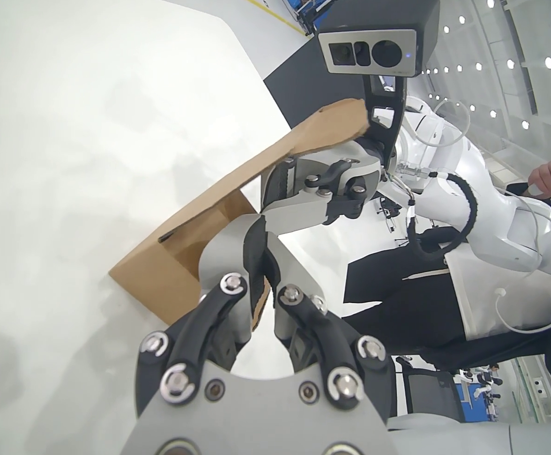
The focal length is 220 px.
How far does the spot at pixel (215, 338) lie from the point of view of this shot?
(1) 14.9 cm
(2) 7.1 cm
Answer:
2
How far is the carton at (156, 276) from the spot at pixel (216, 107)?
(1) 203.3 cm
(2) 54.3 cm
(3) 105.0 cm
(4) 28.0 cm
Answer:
4
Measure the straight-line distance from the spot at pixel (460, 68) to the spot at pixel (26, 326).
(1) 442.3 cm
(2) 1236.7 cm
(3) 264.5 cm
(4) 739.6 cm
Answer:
4
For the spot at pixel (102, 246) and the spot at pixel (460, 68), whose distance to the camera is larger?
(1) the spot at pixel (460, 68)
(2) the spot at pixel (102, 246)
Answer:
1
